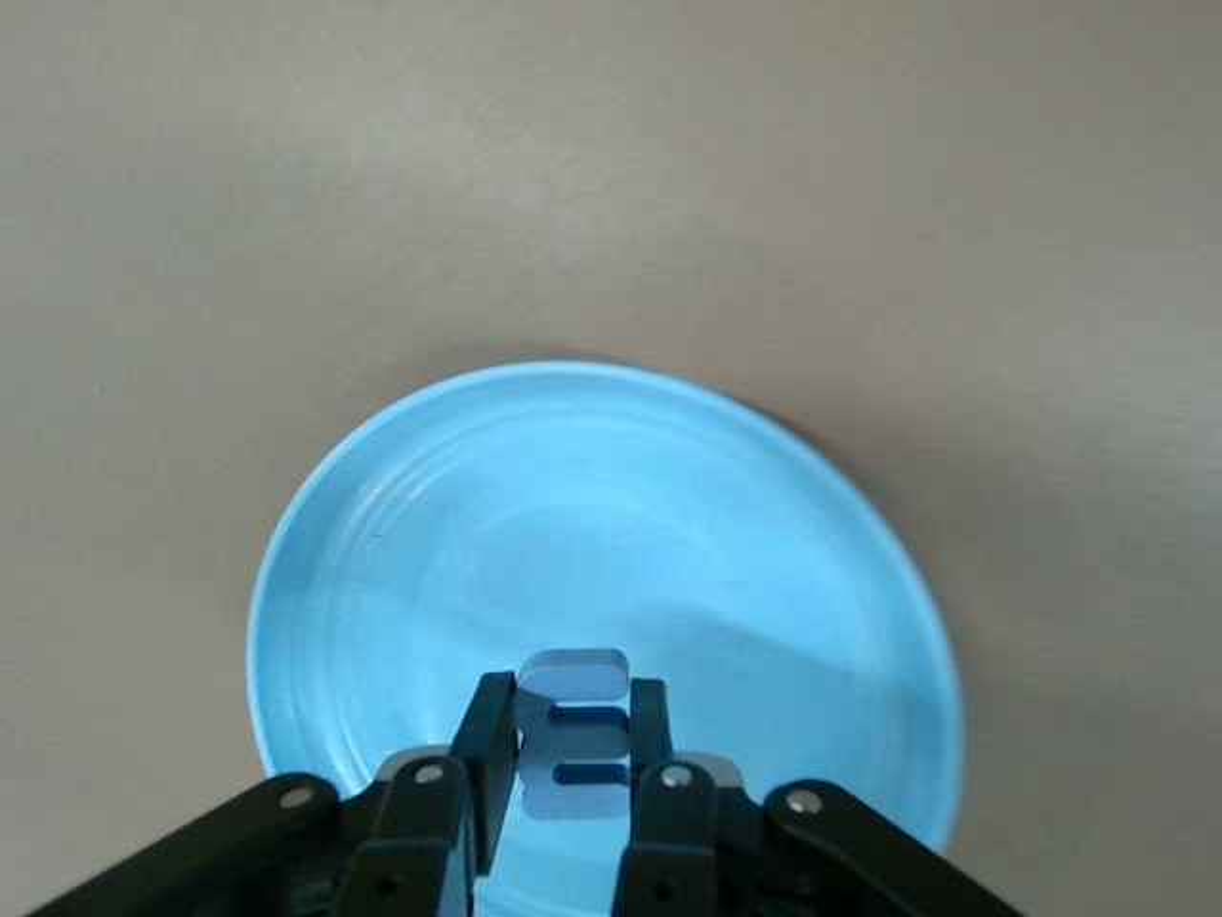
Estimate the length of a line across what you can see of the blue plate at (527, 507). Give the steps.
Actual span ≈ 18.0 cm
Edge pixels: (263, 561), (939, 620)
Span in the image = √((939 - 263)² + (620 - 561)²) = 679 px
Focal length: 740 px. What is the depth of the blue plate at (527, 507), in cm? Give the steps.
Depth = focal length × actual span / span in the image = 740 × 18.0 / 679 = 19.6 cm
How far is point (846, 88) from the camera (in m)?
0.18
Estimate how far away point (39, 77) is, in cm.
22.3
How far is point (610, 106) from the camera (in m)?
0.19
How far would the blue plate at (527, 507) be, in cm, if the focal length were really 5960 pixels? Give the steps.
Depth = focal length × actual span / span in the image = 5960 × 18.0 / 679 = 158.0 cm
